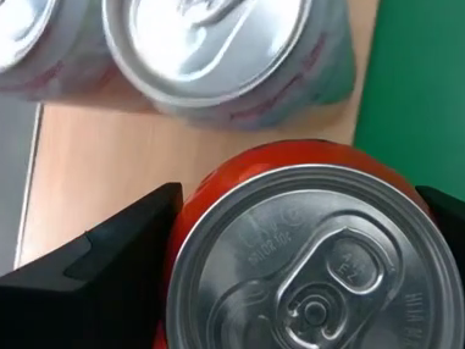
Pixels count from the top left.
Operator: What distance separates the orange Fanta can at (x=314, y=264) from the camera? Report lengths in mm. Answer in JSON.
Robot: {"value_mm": 75}
